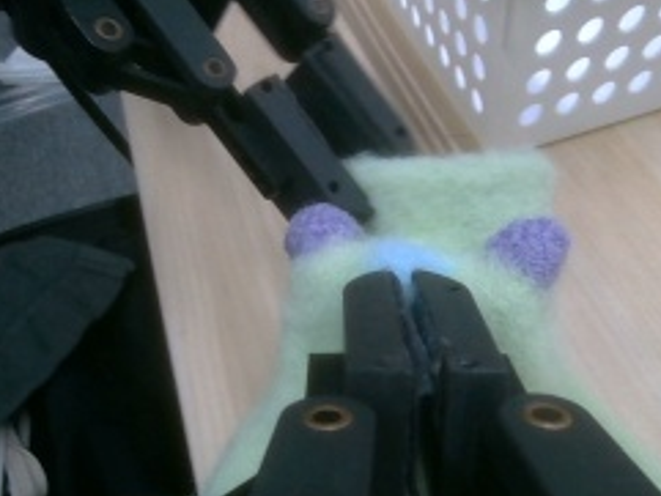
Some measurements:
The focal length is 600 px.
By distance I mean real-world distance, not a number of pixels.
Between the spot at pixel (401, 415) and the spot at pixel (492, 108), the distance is 16cm.
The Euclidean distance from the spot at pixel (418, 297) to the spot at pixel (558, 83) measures 14cm.
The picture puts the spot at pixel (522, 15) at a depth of 18cm.
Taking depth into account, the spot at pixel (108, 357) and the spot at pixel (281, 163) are 20cm apart.
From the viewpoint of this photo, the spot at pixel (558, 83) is 21cm away.
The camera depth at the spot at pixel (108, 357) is 29cm.
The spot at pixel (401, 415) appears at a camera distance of 7cm.
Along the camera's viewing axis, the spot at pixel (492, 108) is 21cm out.
